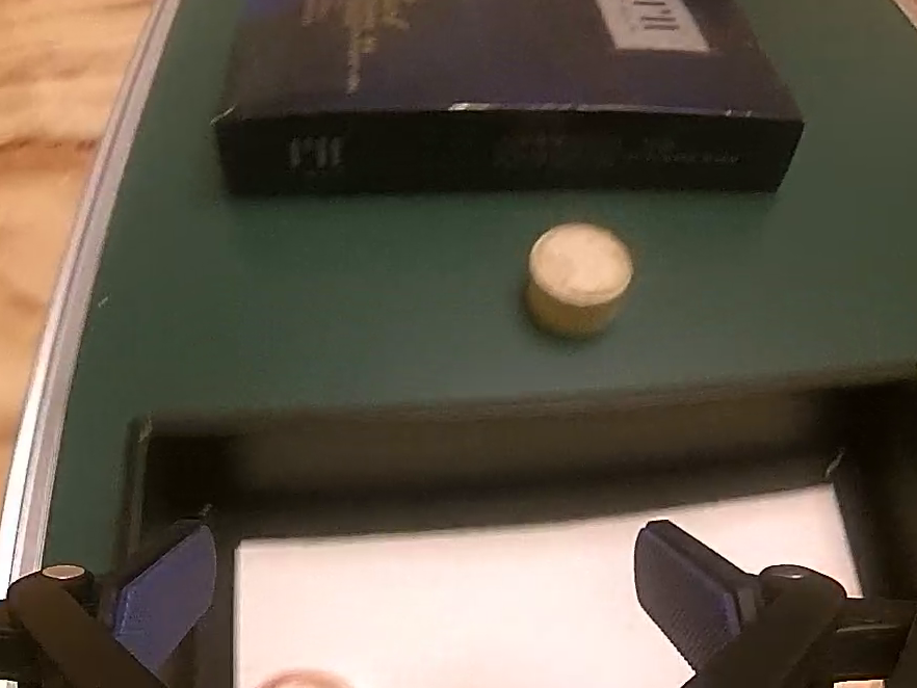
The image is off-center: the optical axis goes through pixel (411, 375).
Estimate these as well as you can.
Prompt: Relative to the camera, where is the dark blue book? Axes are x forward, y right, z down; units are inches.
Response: [13.6, 1.6, -5.0]

